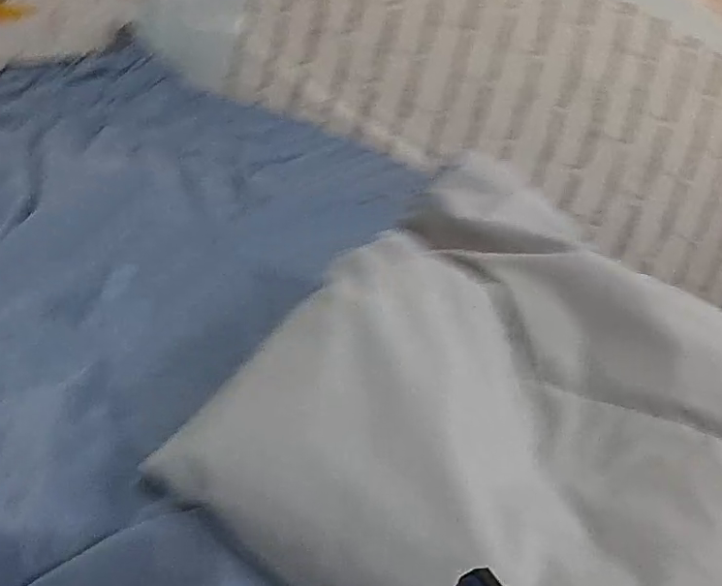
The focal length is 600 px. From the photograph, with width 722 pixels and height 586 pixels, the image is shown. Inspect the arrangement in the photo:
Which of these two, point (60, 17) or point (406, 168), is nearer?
point (60, 17)

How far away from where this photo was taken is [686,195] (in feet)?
4.339

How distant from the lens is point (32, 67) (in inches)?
39.58

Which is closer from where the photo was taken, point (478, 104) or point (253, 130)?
point (253, 130)

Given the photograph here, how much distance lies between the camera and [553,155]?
1367 mm

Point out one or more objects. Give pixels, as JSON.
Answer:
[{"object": "garment", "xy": [590, 472]}]

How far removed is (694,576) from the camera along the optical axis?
0.584 feet

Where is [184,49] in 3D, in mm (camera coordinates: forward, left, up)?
(1415, 401, 632)

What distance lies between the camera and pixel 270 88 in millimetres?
1439

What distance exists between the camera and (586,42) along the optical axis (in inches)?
50.22

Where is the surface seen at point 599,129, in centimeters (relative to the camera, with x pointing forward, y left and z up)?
(132.8, -57.3, 40.0)

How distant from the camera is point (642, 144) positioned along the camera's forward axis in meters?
1.316

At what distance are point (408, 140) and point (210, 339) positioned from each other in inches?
45.27

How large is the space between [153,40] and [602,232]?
1.180 meters

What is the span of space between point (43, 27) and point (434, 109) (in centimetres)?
86.0

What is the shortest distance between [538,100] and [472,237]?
45.90 inches

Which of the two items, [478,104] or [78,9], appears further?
[478,104]

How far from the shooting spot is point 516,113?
1357 millimetres
